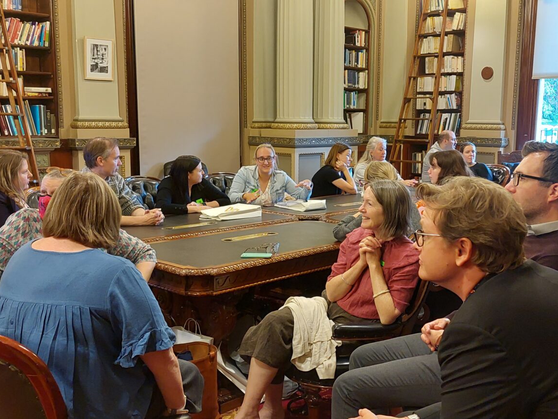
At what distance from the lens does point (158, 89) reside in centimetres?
704

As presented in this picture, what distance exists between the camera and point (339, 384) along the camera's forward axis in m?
2.13

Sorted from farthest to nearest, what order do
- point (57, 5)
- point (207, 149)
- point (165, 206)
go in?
point (207, 149) > point (57, 5) > point (165, 206)

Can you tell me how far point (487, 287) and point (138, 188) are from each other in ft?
13.5

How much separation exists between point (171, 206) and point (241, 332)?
4.33 ft

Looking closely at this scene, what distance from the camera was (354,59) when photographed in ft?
28.2

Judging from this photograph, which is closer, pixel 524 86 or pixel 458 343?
pixel 458 343

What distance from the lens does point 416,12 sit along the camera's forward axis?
8426mm

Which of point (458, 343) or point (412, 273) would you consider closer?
point (458, 343)

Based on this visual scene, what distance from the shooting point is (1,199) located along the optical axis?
3143 millimetres

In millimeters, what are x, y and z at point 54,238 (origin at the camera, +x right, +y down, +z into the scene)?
(-629, 80, 1842)

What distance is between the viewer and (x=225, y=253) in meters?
2.98

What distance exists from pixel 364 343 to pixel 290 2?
5.50m

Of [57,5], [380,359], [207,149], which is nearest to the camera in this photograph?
[380,359]

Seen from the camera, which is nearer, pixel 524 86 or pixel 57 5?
pixel 57 5

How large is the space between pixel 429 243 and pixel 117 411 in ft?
3.11

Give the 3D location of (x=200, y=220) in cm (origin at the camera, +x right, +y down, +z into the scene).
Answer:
(-49, 7, 404)

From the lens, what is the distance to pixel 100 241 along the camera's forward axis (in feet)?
6.10

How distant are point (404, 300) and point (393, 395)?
1.57ft

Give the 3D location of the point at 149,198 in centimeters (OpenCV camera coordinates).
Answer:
(-98, -8, 495)

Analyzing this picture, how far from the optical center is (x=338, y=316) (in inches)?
100

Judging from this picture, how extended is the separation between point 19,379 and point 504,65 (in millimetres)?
7298

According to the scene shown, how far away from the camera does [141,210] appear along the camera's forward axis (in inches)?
154
